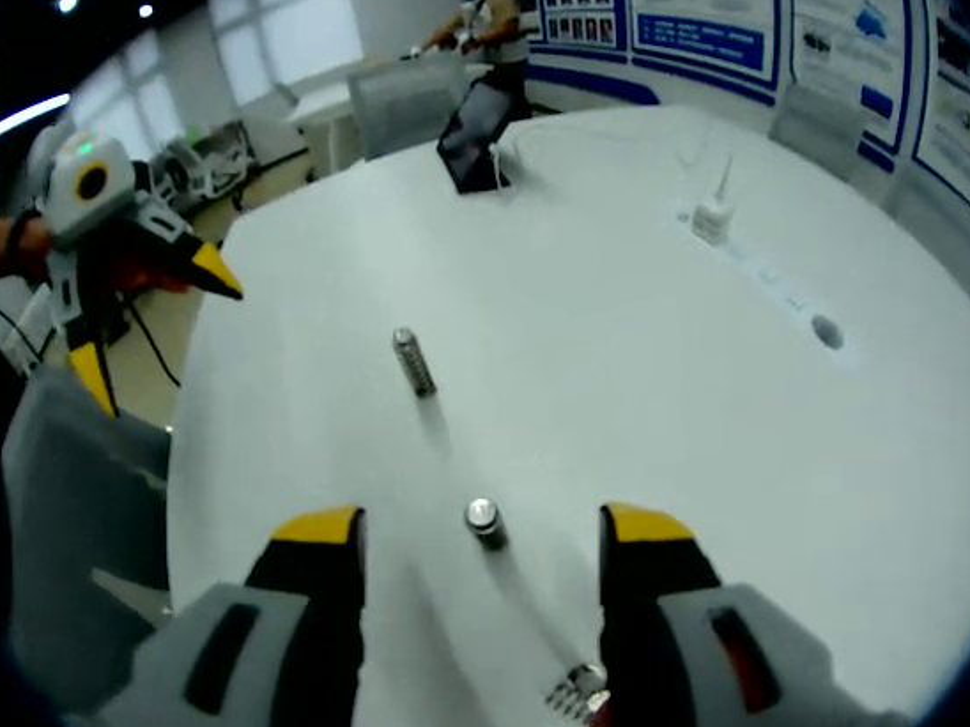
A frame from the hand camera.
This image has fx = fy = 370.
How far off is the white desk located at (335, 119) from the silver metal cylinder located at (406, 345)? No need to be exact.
1912 millimeters
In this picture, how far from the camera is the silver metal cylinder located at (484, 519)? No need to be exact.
140 millimeters
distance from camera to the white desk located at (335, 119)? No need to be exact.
1581 millimeters
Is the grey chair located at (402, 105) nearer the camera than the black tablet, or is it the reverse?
the black tablet
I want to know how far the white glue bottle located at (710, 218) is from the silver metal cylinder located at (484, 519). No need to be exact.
349 millimeters
